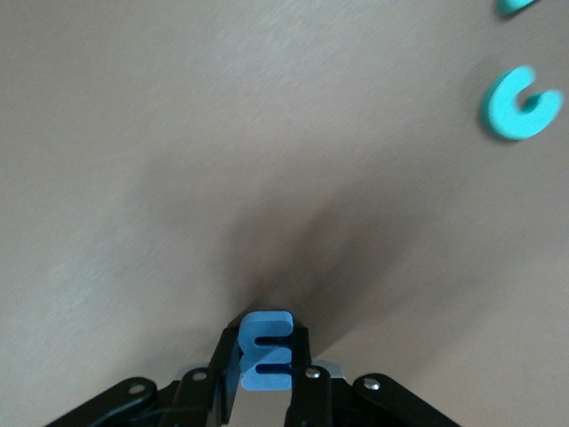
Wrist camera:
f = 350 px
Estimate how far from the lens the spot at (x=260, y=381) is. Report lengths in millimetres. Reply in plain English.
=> From where the picture was taken, the spot at (x=260, y=381) is about 148 mm away.
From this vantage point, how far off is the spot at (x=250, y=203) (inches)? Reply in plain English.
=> The range from the camera to the spot at (x=250, y=203) is 5.5 in.
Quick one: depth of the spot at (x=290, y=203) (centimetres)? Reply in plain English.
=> From the viewpoint of this photo, the spot at (x=290, y=203) is 14.0 cm away.
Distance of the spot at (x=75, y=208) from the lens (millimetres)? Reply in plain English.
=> Relative to the camera, the spot at (x=75, y=208) sits at a depth of 141 mm.
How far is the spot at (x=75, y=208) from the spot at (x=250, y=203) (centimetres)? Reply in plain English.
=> In the real scene, the spot at (x=75, y=208) and the spot at (x=250, y=203) are separated by 7.3 cm, point to point.
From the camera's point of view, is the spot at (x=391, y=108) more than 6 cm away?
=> yes
